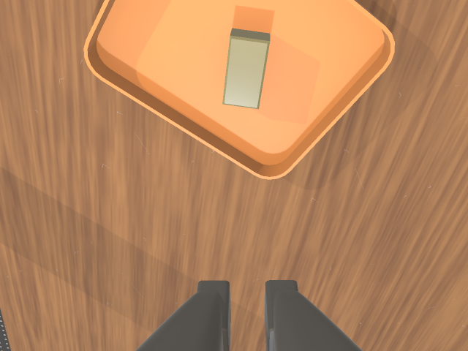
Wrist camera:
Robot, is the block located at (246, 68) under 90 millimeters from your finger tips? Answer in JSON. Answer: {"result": false}
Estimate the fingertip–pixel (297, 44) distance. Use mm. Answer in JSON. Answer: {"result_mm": 196}
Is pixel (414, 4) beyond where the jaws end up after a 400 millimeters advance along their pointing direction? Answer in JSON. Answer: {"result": false}
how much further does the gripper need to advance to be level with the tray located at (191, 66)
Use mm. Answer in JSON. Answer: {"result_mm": 194}
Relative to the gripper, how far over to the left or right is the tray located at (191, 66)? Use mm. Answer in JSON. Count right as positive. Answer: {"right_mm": -38}
